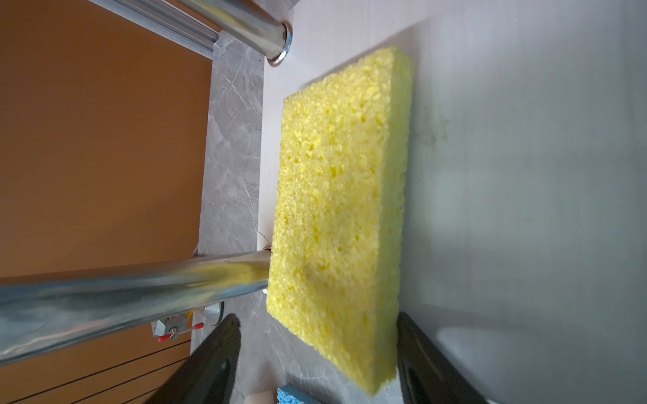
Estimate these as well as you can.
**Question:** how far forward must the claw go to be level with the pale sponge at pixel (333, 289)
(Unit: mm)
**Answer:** 12 millimetres.

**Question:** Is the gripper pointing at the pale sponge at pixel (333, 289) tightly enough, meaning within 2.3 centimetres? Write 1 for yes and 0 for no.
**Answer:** 1

